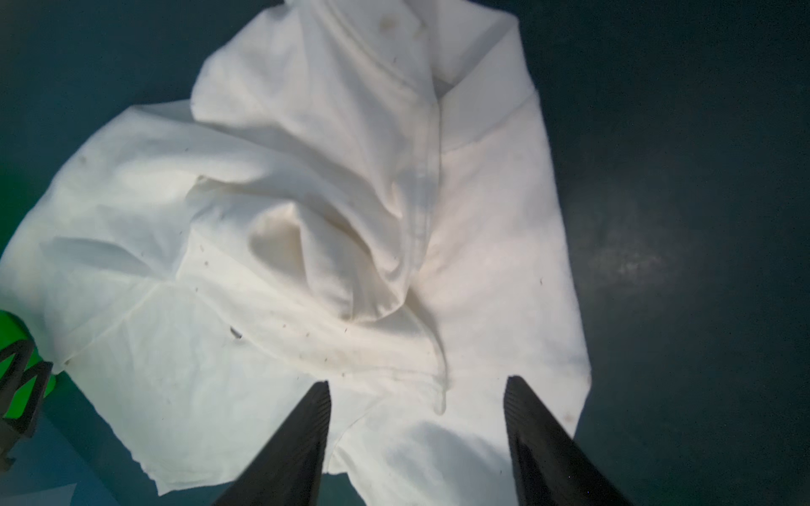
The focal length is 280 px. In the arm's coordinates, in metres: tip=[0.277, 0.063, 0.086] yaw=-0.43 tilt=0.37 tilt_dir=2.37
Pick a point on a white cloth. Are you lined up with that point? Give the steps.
White cloth: at (395, 117)
Spot straight below the gripper: (446, 290)
Error right in the picture ≈ -0.028 m
Error up in the picture ≈ 0.084 m
Picture right, in the arm's axes = (cos(yaw), sin(yaw)) = (cos(-0.43), sin(-0.43)) = (0.909, -0.417)
Picture up, in the arm's axes = (-sin(yaw), cos(yaw)) = (0.417, 0.909)
Move = error right × picture right + error up × picture up = -0.028 × (0.909, -0.417) + 0.084 × (0.417, 0.909) = (0.010, 0.088) m
Target = tip + move = (0.277, 0.063) + (0.010, 0.088) = (0.287, 0.151) m
Distance to move = √(0.010² + 0.088²) = 0.089 m
Lined up (within 0.02 m)? 0.089 ≥ 0.02, so no
